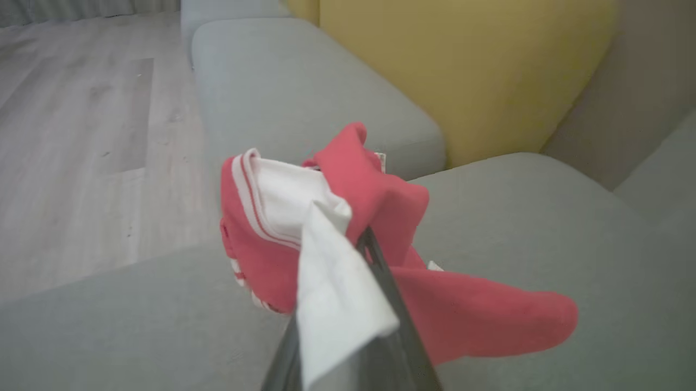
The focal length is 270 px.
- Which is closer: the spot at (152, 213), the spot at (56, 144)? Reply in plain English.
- That would be the spot at (152, 213).
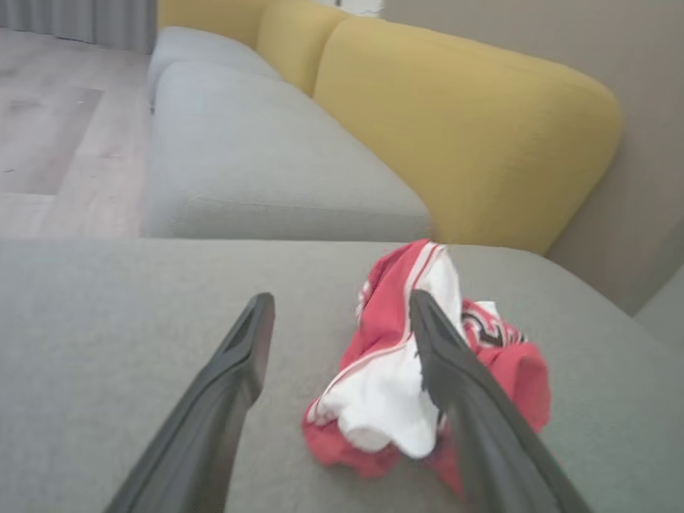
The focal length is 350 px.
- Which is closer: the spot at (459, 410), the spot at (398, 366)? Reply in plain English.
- That would be the spot at (459, 410).
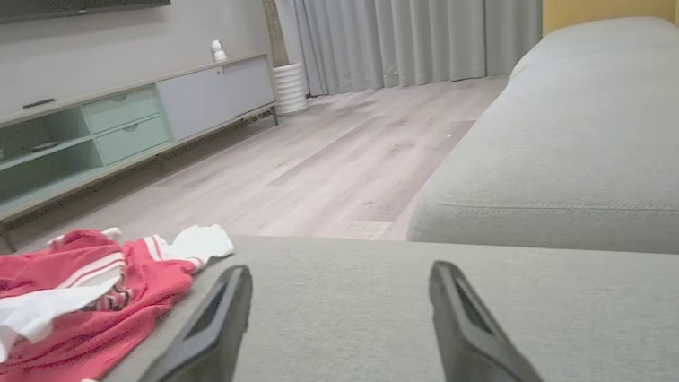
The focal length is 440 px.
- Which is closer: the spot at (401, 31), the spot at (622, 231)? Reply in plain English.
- That would be the spot at (622, 231).
